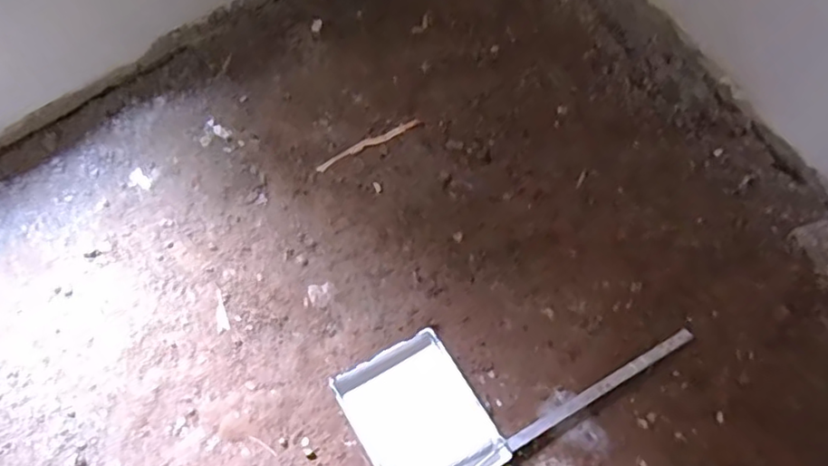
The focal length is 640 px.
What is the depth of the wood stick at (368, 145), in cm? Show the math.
Opposite edges: (315, 169), (420, 119)
True span ~ 31.1 cm
Apparent span = sqrt((420 - 315)**2 + (169 - 119)**2) = 116 px
Distance from the camera = focal length * true span / apparent span = 640 * 31.1 / 116 = 171.6 cm
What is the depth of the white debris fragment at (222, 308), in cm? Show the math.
Opposite edges: (215, 290), (225, 331)
True span ~ 10.1 cm
Apparent span = sqrt((225 - 215)**2 + (331 - 290)**2) = 42 px
Distance from the camera = focal length * true span / apparent span = 640 * 10.1 / 42 = 153.9 cm
